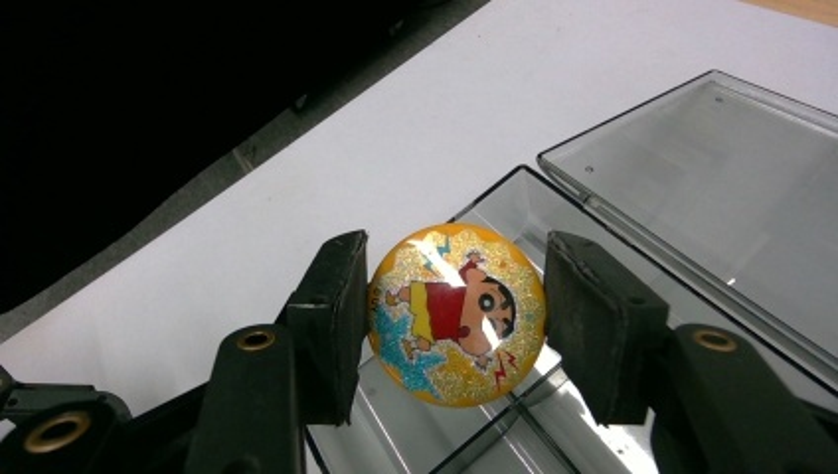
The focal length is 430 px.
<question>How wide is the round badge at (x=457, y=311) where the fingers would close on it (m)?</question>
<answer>0.037 m</answer>
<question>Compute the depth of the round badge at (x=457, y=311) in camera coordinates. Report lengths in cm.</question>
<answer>8.9 cm</answer>
